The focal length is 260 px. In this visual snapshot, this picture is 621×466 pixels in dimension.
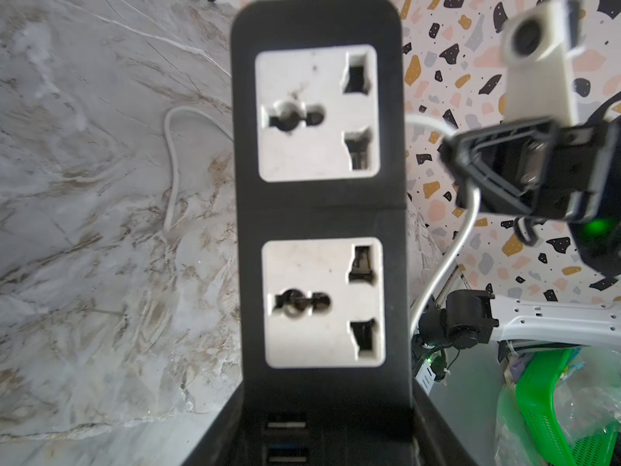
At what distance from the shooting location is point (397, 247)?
0.209 feet

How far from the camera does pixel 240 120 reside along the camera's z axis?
67 millimetres

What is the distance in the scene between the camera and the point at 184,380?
0.28 metres

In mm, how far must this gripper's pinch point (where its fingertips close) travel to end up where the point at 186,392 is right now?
255

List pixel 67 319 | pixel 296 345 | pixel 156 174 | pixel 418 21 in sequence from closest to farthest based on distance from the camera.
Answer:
pixel 296 345, pixel 67 319, pixel 156 174, pixel 418 21

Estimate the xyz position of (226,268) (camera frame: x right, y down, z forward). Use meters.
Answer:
(-0.111, 0.045, 0.357)

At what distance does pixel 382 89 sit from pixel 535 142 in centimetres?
17.6

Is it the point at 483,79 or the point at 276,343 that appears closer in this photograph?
the point at 276,343

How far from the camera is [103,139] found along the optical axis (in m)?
0.34

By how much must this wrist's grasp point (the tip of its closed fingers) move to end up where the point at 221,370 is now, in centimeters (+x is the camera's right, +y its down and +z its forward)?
(-10.9, 9.6, 21.4)

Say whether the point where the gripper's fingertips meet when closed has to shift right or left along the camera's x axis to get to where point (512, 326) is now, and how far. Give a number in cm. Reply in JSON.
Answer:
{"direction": "right", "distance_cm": 32.1}

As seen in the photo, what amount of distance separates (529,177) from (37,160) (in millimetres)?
450

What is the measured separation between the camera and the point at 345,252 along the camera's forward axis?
64 mm

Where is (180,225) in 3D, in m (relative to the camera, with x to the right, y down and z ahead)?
(-0.163, -0.008, 0.346)

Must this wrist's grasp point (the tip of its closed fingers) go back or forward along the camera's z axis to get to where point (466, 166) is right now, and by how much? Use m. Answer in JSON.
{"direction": "forward", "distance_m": 0.071}

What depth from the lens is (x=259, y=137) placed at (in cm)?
6.7

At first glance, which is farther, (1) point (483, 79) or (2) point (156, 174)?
(1) point (483, 79)

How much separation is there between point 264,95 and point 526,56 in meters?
0.23

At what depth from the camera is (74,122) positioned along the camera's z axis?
325 mm

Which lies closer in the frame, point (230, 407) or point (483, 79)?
point (230, 407)

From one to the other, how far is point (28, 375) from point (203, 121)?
1.126 ft

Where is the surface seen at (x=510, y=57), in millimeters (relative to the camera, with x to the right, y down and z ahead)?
(157, -129, 197)

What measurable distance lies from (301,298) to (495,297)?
49.2cm

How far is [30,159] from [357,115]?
371 millimetres

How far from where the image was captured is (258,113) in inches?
2.63

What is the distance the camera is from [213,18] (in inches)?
21.16

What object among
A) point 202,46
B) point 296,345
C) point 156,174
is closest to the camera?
point 296,345
